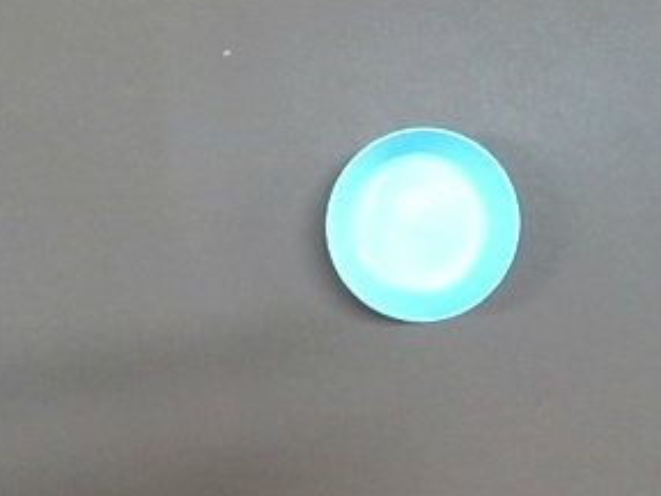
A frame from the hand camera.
Q: Pixel 389,198 is less than 500 mm from camera, true?
A: no
Q: What's the straight distance from pixel 83,398 over to pixel 205,396?
A: about 87 mm
Q: How distant is pixel 568,93 from pixel 317,24?
A: about 169 mm
Q: How far apart, point to point, are pixel 24,435 and pixel 593,322?
A: about 405 mm
